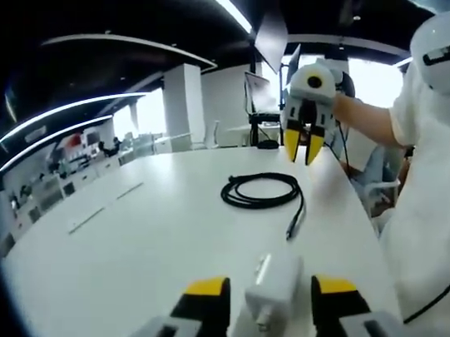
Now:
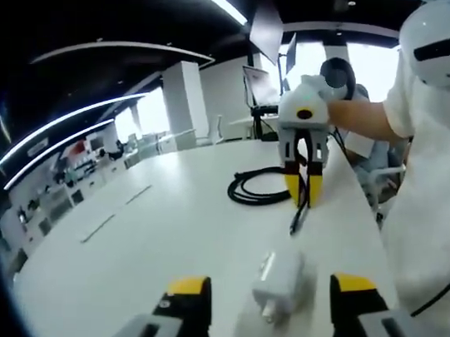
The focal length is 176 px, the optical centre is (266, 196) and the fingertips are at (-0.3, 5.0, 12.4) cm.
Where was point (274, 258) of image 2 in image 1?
[270, 261]
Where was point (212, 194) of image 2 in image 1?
[206, 196]
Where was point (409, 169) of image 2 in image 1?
[411, 174]
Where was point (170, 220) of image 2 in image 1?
[160, 218]
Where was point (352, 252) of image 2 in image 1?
[349, 257]
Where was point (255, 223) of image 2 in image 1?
[249, 226]
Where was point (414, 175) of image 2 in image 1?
[415, 179]
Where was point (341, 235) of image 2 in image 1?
[338, 240]
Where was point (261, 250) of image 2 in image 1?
[256, 253]
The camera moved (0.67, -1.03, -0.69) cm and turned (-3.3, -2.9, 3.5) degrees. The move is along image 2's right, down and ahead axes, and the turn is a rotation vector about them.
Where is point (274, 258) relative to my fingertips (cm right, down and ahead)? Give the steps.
In image 1: (270, 261)
Lens distortion: small
Corrected for the turn = (270, 261) rotated by (3.3, 2.9, -3.5) degrees = (282, 249)
Disparity in y = 249 - 258 = -9 px, too small to triangulate
Estimated depth: about 14.2 cm
Right of the camera: about 0.7 cm
Down from the camera: about 5.2 cm
Offset = (right, down, depth) - fingertips = (0.7, 5.2, 14.2) - (-0.3, 5.0, 12.4) = (1.0, 0.2, 1.8) cm
Between the fingers? no
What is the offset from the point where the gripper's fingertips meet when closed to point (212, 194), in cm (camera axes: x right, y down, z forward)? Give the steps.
In image 1: (206, 196)
Lens distortion: small
Corrected for the turn = (206, 196) rotated by (3.3, 2.9, -3.5) degrees = (216, 189)
Disparity in y = 189 - 194 = -5 px, too small to triangulate
Estimated depth: about 34.8 cm
Right of the camera: about -11.1 cm
Down from the camera: about -0.5 cm
Offset = (right, down, depth) - fingertips = (-11.1, -0.5, 34.8) - (-0.3, 5.0, 12.4) = (-10.8, -5.5, 22.4) cm
Between the fingers? no
